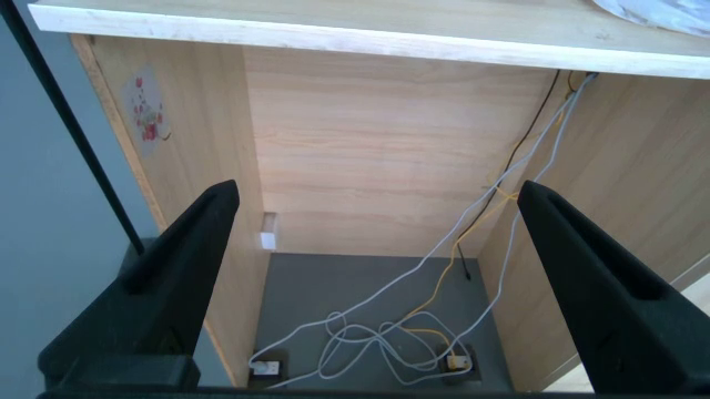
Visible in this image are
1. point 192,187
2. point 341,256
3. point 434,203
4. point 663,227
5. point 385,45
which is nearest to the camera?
point 385,45

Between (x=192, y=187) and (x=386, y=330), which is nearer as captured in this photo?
(x=192, y=187)

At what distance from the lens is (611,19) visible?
32.7cm

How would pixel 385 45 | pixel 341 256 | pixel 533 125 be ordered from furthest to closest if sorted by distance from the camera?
pixel 341 256 → pixel 533 125 → pixel 385 45

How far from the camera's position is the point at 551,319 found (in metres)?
0.95

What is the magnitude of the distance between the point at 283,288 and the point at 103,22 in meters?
1.05

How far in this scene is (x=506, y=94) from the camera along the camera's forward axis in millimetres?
906

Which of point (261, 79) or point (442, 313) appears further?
point (442, 313)

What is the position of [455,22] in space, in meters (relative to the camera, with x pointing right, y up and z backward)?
(0.077, 0.146, -0.294)

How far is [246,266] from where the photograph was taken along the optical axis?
0.95 meters

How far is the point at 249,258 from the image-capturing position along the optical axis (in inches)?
37.76

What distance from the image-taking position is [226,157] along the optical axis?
0.71 meters

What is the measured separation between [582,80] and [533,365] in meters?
0.73

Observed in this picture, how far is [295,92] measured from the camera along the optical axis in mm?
878

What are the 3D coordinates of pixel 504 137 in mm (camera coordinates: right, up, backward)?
(389, 188, -996)

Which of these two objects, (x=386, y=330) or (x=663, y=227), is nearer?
(x=663, y=227)

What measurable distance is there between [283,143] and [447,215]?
0.57 meters

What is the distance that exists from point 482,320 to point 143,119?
1146 mm

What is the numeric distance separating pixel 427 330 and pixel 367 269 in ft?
0.91

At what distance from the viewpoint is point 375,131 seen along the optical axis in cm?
96.4

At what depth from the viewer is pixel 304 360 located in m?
1.10

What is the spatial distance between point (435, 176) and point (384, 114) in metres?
0.26

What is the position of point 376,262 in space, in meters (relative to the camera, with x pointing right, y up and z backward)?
(0.069, -0.188, -1.324)
